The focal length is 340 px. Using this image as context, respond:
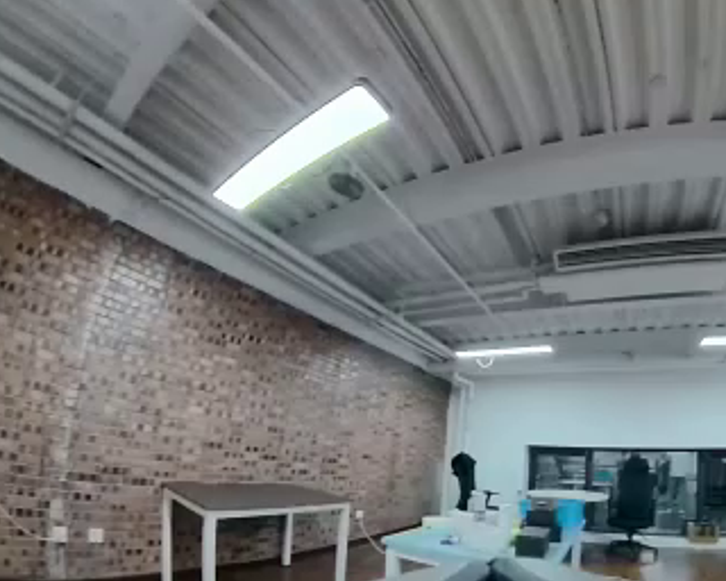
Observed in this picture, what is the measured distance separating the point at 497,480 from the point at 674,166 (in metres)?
7.314

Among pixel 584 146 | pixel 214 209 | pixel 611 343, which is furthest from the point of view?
pixel 611 343

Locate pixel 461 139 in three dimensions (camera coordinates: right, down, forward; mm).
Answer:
(907, -1581, 3475)

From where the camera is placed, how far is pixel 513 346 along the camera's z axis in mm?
7358

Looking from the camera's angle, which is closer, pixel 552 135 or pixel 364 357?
pixel 552 135

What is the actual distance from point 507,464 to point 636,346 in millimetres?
4187

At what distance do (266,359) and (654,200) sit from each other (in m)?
5.791

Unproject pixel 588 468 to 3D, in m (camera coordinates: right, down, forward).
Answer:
(4.685, 3.730, 5.535)

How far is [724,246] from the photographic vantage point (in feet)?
9.592

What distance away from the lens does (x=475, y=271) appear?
5785 millimetres

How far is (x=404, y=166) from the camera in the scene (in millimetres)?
3936

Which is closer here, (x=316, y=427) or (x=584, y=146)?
(x=584, y=146)

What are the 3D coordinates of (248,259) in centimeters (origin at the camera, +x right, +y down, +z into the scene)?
(-159.7, -45.1, 517.4)

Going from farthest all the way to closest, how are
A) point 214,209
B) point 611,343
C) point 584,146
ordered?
point 611,343 → point 214,209 → point 584,146

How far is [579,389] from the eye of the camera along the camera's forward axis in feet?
21.603

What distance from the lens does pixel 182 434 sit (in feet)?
13.739

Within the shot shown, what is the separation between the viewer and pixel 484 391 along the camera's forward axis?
26.475 feet

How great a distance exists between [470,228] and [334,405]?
3.736 meters

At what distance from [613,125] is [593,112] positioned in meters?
0.261

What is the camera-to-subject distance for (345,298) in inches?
226.17

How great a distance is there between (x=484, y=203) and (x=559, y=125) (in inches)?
42.87

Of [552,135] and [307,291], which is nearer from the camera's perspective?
[552,135]

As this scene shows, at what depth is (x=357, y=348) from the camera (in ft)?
22.108
